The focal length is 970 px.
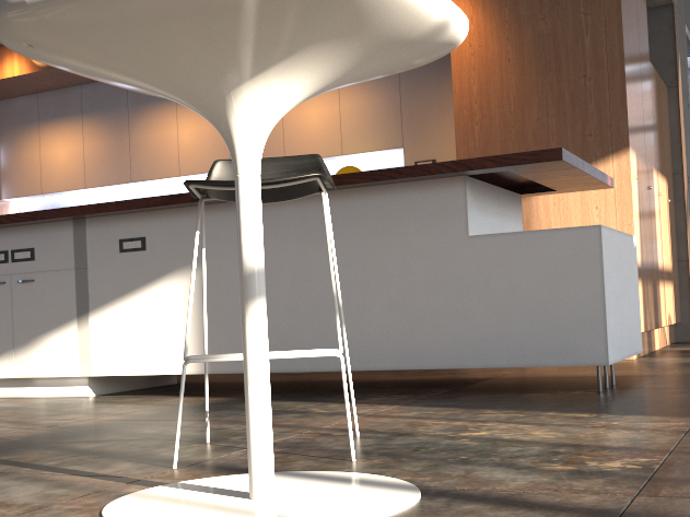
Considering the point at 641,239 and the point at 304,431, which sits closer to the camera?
the point at 304,431

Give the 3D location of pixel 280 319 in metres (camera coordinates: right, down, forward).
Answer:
(-0.29, 0.28, 4.41)

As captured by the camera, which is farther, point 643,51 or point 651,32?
point 651,32

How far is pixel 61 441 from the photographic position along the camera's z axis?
10.0 ft

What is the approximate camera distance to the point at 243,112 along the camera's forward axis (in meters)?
1.87

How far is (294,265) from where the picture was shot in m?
4.38

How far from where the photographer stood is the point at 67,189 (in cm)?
834

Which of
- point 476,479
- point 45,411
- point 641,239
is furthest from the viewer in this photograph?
point 641,239

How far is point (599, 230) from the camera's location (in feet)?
12.5

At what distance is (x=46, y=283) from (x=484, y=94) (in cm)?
297

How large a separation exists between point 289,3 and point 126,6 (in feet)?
0.90

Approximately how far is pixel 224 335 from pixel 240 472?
2.30 metres

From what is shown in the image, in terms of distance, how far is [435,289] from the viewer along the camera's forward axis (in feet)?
13.4

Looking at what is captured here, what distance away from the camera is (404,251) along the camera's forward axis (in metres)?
4.16

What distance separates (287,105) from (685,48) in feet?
24.1

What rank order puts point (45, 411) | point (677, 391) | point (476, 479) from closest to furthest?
1. point (476, 479)
2. point (677, 391)
3. point (45, 411)

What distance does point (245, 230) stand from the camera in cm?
190

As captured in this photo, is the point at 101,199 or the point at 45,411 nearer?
the point at 45,411

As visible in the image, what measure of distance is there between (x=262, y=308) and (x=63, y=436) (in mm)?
1566

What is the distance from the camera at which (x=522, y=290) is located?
3.95 meters

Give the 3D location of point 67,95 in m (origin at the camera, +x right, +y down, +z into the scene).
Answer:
(-2.41, -1.41, 8.37)

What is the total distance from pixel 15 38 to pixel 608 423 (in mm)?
1959

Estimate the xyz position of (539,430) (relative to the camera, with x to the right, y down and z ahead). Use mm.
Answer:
(558, 492, 2775)
